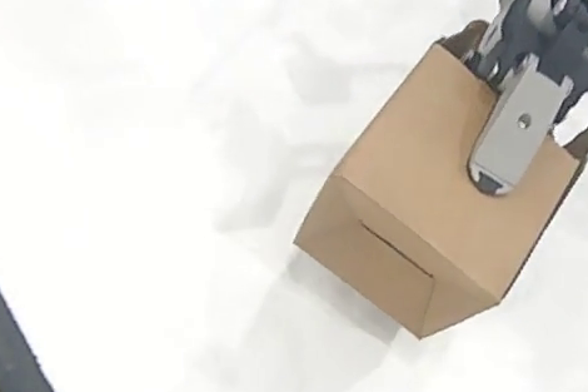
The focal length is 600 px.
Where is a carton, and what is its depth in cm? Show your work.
Location: (409, 206)
Edge pixels: (372, 120), (534, 246)
Apparent span = √((534 − 372)² + (246 − 120)²) = 205 px
Actual span ≈ 8.3 cm
Distance = focal length × actual span / apparent span = 600 × 8.3 / 205 = 24.3 cm
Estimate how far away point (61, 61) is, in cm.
31.4
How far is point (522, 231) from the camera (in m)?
0.24
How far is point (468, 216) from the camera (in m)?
0.24
